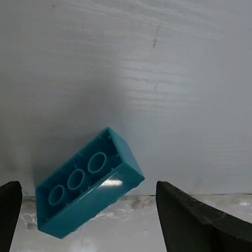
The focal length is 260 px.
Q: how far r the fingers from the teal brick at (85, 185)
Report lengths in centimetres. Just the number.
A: 2.3
